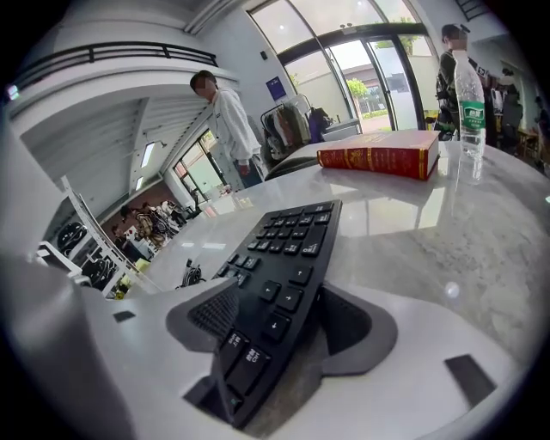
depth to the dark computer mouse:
dark computer mouse not found
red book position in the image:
(x=378, y=159)
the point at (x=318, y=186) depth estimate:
0.28 metres
